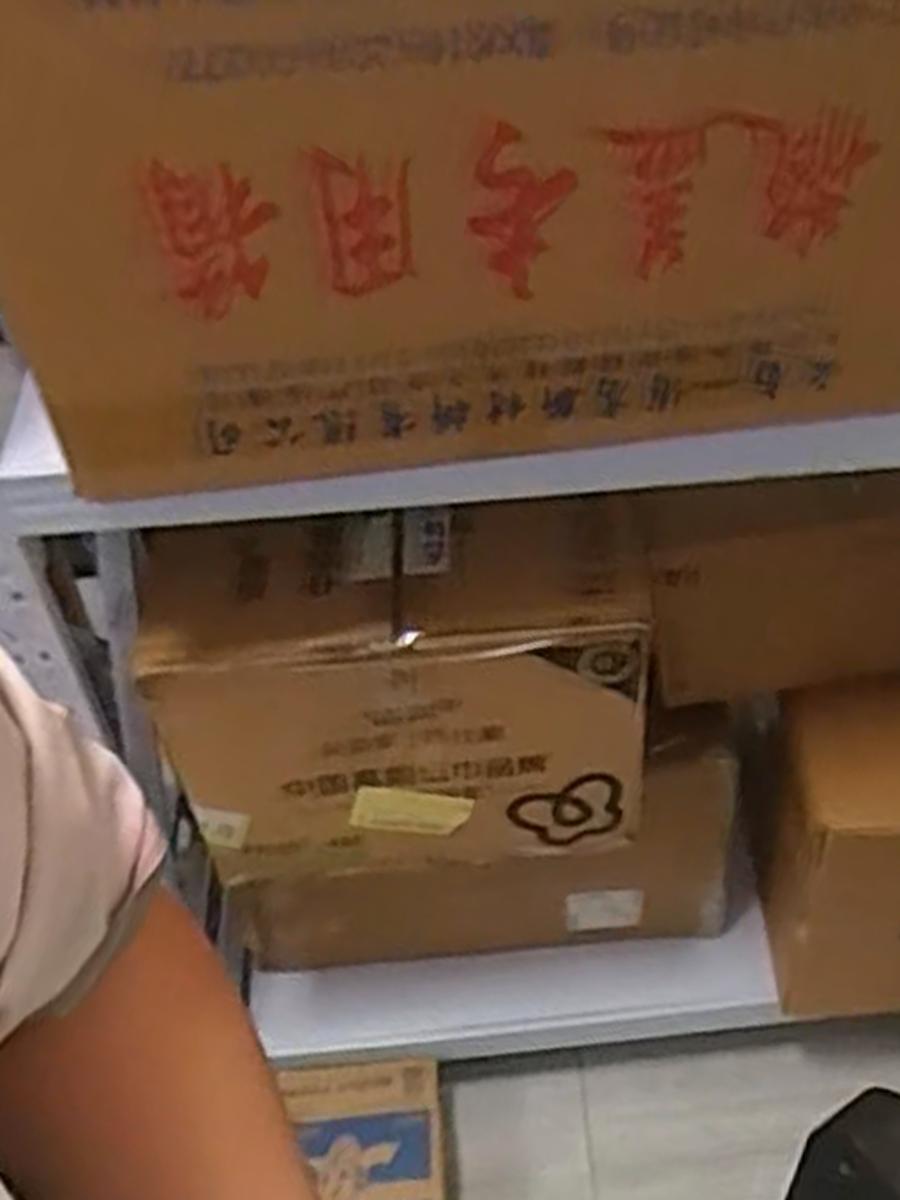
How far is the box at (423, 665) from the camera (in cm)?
113.5
